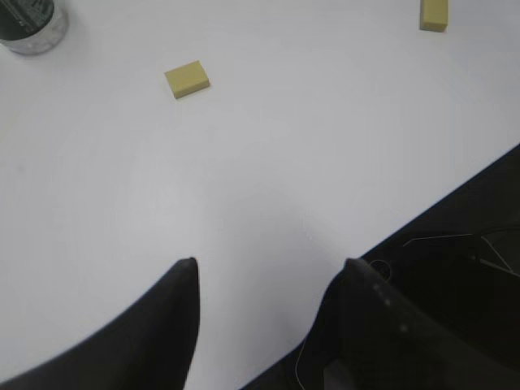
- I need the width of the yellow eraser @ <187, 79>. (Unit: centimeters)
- Around 3.1 cm
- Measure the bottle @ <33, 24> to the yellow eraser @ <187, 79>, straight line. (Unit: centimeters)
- Around 12.7 cm
